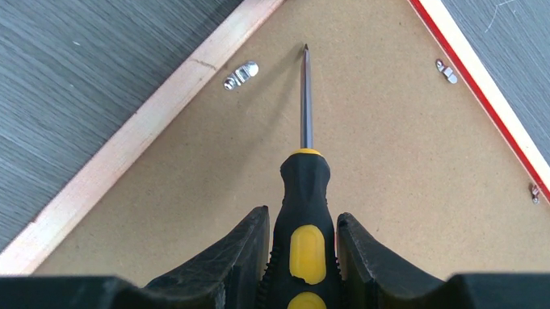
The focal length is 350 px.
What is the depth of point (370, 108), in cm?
24.9
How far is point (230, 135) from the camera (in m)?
0.211
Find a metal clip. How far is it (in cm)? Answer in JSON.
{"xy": [241, 74], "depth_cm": 20.9}
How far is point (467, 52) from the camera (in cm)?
27.6
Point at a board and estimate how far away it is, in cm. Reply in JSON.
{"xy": [392, 164], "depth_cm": 26.2}
